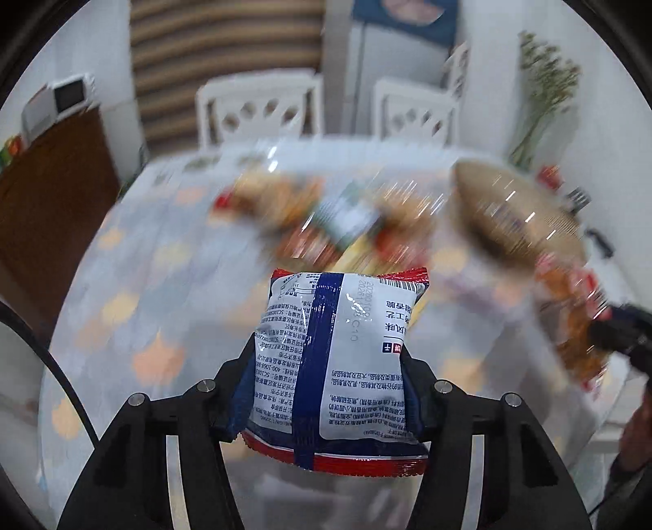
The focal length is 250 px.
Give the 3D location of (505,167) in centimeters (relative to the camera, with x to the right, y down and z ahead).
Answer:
(61.6, -35.6, 62.6)

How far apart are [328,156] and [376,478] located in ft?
1.717

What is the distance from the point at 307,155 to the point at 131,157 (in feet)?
5.338

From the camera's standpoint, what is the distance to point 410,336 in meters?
0.213

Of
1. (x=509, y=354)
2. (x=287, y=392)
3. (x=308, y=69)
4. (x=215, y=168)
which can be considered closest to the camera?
(x=287, y=392)

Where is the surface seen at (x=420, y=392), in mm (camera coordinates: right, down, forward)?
(33, 41, 73)

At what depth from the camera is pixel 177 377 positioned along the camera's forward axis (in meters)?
0.170

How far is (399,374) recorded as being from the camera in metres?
0.084

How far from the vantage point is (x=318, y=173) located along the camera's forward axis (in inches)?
16.59

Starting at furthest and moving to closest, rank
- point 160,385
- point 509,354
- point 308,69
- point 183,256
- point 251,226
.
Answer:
point 308,69
point 251,226
point 183,256
point 509,354
point 160,385

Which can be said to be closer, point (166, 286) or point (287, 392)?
point (287, 392)

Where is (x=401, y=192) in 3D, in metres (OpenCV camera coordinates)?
(0.084, -0.086, 0.251)

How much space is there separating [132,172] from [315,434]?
2000mm

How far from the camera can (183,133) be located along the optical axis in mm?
1331

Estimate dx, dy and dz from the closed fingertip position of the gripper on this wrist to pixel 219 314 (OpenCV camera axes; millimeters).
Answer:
(-96, 4, 85)

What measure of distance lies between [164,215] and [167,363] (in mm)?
235

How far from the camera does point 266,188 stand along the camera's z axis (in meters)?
0.236

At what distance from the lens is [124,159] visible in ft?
3.965

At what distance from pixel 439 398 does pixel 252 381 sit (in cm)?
6.8

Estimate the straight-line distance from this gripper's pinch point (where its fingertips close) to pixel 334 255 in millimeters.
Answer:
115

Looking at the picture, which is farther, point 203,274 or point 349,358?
point 203,274

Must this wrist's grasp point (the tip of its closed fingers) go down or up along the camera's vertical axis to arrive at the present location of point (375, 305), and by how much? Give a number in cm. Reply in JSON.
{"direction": "up", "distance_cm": 2.1}

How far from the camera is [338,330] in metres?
0.095

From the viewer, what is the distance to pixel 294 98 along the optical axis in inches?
23.46

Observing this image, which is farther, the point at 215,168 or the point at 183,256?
the point at 215,168

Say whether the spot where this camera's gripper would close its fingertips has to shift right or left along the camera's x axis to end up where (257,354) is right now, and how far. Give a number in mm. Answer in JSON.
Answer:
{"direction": "left", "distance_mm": 27}

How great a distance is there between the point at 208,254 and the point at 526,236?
1.301 ft
